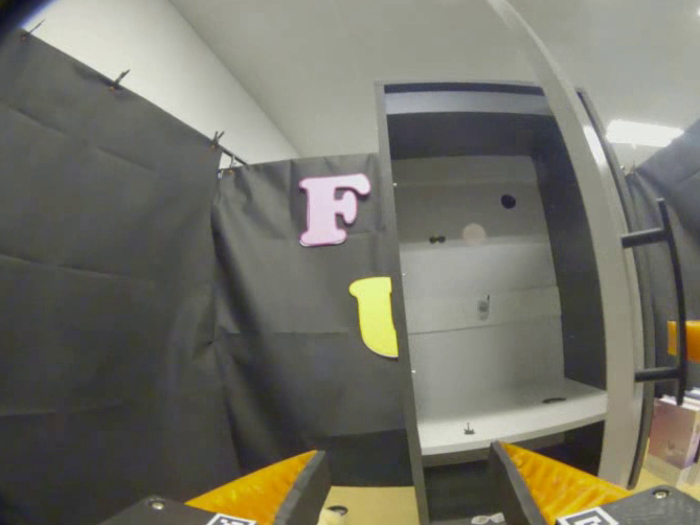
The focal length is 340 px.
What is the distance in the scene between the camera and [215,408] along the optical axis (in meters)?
0.96

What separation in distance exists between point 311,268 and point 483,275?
628mm

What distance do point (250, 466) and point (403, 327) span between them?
0.97m

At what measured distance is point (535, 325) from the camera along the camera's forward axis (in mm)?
678

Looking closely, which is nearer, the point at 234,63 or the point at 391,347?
the point at 391,347

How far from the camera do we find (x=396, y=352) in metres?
1.00

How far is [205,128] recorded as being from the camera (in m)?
1.69

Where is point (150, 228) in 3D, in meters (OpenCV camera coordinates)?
(-0.646, -0.129, 0.935)

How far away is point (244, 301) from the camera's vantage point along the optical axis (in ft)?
3.69

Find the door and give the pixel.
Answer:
(599, 242)

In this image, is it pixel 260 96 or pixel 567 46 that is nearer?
pixel 567 46

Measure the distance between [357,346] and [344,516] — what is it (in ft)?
1.94

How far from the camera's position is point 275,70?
80.51 inches

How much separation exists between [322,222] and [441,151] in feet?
2.03

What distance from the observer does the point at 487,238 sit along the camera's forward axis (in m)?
0.73

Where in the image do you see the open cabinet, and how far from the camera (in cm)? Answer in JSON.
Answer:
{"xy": [493, 313], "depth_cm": 69.6}

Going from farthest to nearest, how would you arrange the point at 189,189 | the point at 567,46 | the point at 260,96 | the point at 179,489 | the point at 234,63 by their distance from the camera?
the point at 260,96 → the point at 234,63 → the point at 567,46 → the point at 189,189 → the point at 179,489

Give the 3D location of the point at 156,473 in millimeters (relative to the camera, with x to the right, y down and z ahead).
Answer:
(-595, 664, 657)

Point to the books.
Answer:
[692,433]

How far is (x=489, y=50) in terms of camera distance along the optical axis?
1.73 metres
